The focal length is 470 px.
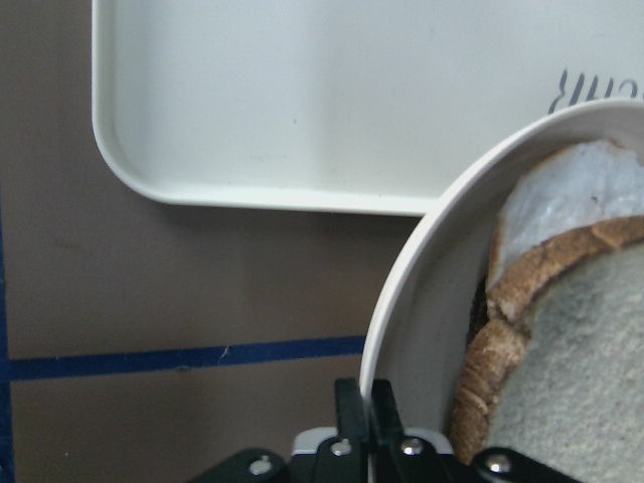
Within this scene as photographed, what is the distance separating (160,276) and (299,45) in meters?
0.129

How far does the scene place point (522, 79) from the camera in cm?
25.8

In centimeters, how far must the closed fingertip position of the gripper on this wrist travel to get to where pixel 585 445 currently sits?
8.4

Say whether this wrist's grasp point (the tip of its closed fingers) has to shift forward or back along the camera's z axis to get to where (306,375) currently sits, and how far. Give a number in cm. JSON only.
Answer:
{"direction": "forward", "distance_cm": 8.6}

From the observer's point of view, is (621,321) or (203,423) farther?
(203,423)

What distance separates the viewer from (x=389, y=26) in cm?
23.5

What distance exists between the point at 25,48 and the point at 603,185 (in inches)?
9.56

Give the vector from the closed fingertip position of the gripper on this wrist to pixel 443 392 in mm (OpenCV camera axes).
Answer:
(34, 2, 24)

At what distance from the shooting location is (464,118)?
9.91 inches

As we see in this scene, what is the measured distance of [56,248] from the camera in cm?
20.9

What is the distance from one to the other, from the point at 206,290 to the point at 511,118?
188 millimetres

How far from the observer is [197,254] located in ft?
0.738

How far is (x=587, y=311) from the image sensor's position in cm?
16.3

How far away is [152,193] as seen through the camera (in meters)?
0.203

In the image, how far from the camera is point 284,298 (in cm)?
23.9

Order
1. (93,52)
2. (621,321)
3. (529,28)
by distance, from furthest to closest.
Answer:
(529,28) → (93,52) → (621,321)

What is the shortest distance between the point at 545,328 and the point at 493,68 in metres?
0.156

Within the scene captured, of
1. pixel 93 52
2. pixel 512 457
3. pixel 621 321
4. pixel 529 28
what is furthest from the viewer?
pixel 529 28

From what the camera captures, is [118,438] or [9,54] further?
[118,438]

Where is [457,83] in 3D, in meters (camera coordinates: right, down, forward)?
(0.071, -0.085, 0.248)

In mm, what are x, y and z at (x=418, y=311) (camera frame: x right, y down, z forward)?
(35, 26, 177)

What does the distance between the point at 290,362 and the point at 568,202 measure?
150mm

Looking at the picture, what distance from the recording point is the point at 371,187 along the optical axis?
24.2 centimetres

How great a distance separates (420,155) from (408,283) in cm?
10.3

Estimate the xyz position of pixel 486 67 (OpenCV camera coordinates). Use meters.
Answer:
(0.087, -0.095, 0.252)

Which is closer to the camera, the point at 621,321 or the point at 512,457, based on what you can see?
the point at 512,457

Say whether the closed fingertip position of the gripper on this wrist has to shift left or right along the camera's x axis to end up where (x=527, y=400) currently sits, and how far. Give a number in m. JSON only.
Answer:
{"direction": "right", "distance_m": 0.057}
